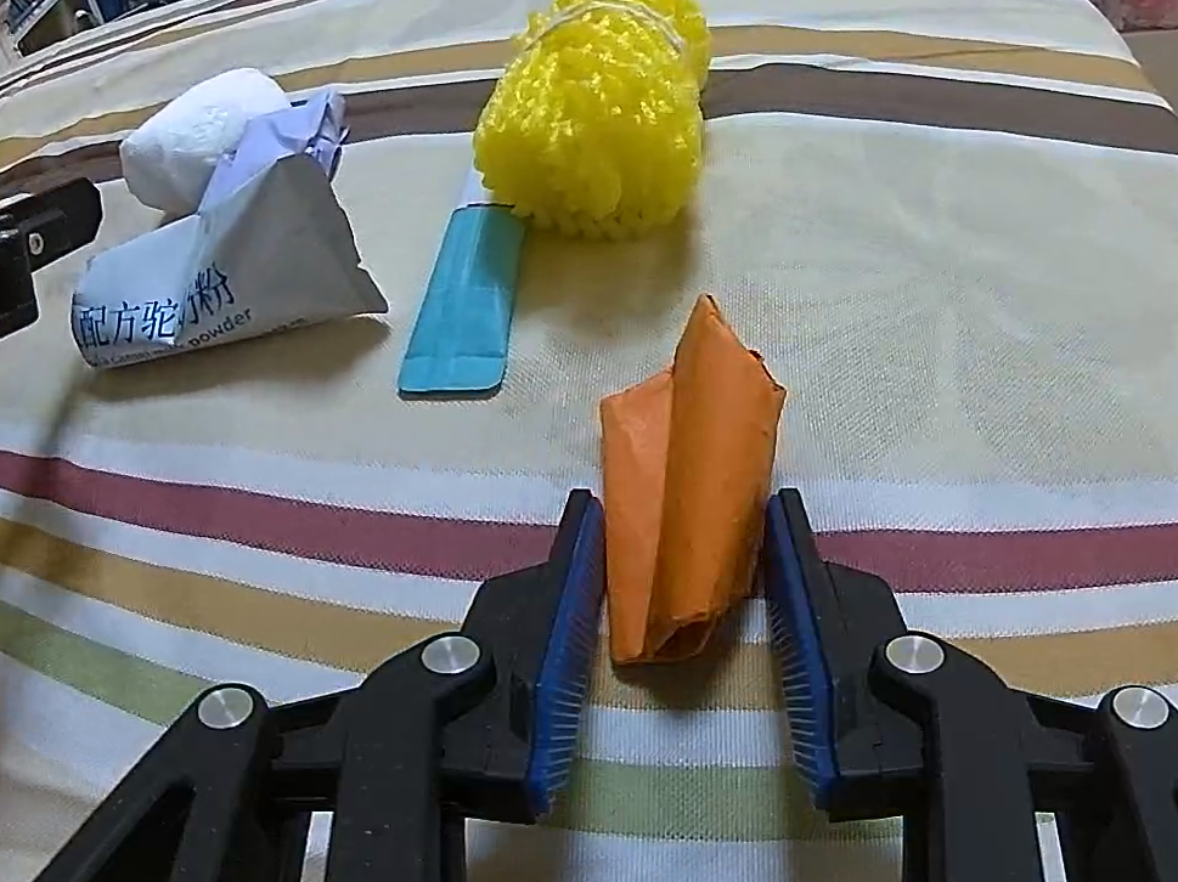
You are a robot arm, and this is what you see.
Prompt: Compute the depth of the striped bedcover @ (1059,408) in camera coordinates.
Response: 0.140 m.

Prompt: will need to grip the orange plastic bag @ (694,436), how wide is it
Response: 0.026 m.

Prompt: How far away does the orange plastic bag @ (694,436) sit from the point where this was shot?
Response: 0.111 m.

